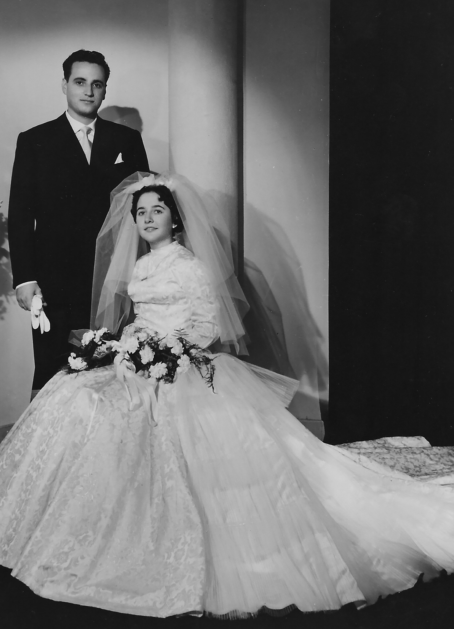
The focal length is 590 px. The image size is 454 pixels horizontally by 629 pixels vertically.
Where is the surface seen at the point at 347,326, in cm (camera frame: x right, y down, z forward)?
(77, 8, 376)

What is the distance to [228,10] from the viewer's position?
11.6ft

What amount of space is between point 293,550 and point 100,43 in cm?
313

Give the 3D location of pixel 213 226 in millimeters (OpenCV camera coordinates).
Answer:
(-75, -476, 3162)

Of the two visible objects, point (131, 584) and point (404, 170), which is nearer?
point (131, 584)

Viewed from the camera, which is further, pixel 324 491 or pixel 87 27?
pixel 87 27

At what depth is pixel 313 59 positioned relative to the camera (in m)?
3.74

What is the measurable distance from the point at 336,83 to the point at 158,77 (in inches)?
44.7

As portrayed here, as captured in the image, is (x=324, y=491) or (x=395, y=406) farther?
(x=395, y=406)

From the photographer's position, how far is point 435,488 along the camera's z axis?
274 cm

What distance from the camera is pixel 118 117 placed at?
375 centimetres

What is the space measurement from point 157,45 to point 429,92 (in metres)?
1.70

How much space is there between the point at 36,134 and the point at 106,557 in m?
2.42

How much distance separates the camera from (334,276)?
386 centimetres

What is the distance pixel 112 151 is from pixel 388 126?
5.34 ft

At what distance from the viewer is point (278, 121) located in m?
3.79

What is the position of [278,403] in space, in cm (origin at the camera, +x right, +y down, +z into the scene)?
(24, 41, 277)

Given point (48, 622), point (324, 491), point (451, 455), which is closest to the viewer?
point (48, 622)

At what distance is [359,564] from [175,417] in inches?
37.2

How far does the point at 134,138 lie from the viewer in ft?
11.7

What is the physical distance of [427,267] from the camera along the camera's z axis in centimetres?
333

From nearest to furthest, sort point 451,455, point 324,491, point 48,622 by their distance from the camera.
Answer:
point 48,622 < point 324,491 < point 451,455

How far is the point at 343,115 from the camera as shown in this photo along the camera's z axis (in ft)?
12.0
